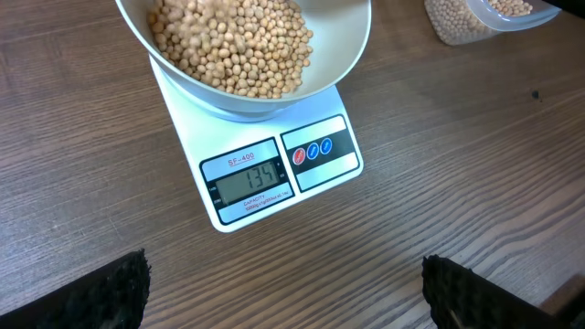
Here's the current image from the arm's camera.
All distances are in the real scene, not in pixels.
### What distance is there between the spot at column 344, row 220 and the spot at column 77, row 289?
Roughly 24.4 cm.

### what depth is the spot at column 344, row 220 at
Roughly 28.9 cm.

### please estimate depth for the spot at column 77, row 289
Roughly 6.7 cm.

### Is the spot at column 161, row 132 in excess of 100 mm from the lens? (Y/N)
Y.

